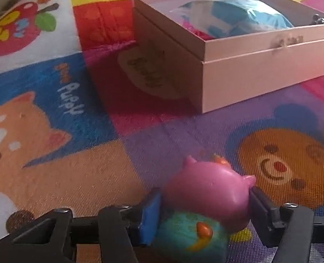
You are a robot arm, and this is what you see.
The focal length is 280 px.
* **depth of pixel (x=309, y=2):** 0.539 m
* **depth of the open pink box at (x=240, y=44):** 0.219 m
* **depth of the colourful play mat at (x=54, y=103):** 0.279 m
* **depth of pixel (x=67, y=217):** 0.092 m
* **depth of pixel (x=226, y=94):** 0.243 m
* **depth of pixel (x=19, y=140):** 0.235 m
